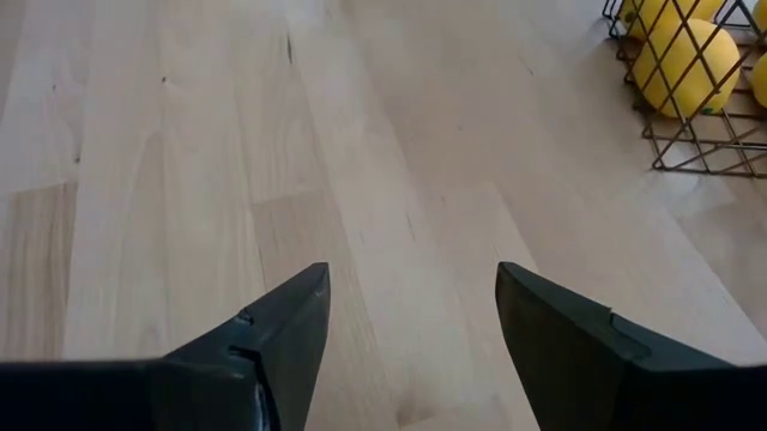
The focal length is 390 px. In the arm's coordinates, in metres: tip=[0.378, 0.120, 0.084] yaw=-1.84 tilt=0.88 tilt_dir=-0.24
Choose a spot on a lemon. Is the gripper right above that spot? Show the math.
Lemon: pixel (720, 54)
Going straight down, the gripper lands at: (413, 345)
Offset right in the image: about 0.183 m
Offset up in the image: about 0.157 m
Image right, in the arm's axes = (cos(yaw), sin(yaw)) = (cos(-1.84), sin(-1.84)) = (-0.266, -0.964)
Image up, in the arm's axes = (-sin(yaw), cos(yaw)) = (0.964, -0.266)
Move = offset right * image right + offset up * image up = 0.183 * (-0.266, -0.964) + 0.157 * (0.964, -0.266) = (0.103, -0.218) m
New position = tip + move = (0.378, 0.120) + (0.103, -0.218) = (0.481, -0.098) m
Distance to move = sqrt(0.103^2 + (-0.218)^2) = 0.241 m
Lined up (within 0.02 m)? 0.241 >= 0.02, so no
